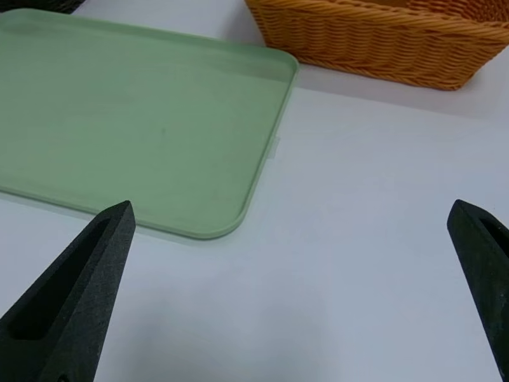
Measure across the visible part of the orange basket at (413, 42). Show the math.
Physical size ~ 24.1 cm
Edges: (267, 45), (508, 45)
Apparent size = 508 - 267 = 241 px
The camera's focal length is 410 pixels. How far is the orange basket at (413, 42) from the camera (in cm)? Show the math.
Distance = focal length * physical size / apparent size = 410 * 24.1 / 241 = 41.0 cm
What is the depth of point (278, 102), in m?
0.428
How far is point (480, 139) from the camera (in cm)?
40.6
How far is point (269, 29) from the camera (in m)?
0.448
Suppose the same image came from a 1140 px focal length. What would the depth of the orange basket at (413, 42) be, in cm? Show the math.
Distance = focal length * physical size / apparent size = 1140 * 24.1 / 241 = 114.0 cm
